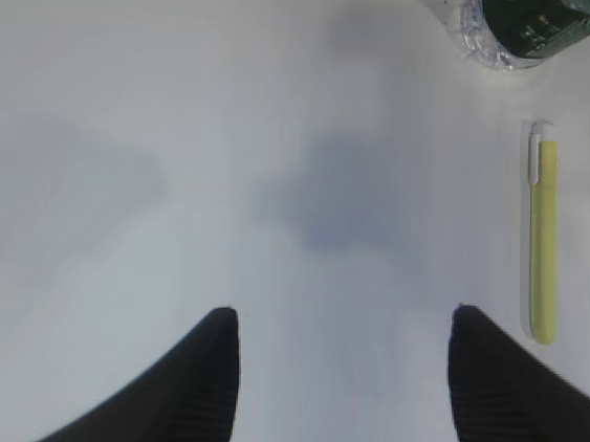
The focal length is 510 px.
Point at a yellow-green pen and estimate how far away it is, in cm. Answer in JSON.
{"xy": [543, 162], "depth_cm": 30.5}
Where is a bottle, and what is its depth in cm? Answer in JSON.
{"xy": [520, 18], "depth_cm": 26.2}
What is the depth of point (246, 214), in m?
0.268
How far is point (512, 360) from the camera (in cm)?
9.2
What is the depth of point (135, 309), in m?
0.251
